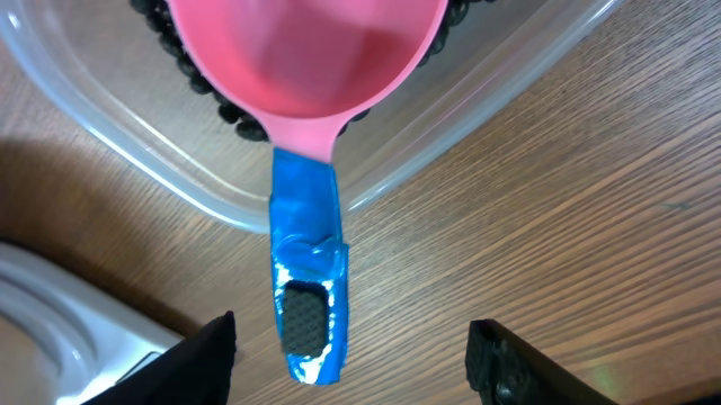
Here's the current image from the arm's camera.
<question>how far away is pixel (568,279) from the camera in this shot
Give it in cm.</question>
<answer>21.9 centimetres.</answer>
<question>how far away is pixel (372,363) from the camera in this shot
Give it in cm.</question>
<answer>28.0 centimetres.</answer>
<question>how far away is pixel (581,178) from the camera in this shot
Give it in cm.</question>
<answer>18.2 centimetres.</answer>
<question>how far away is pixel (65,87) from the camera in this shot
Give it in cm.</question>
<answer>10.1 centimetres.</answer>
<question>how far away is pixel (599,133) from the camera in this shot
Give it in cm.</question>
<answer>17.0 centimetres.</answer>
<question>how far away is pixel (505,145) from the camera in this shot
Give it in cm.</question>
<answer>17.6 centimetres.</answer>
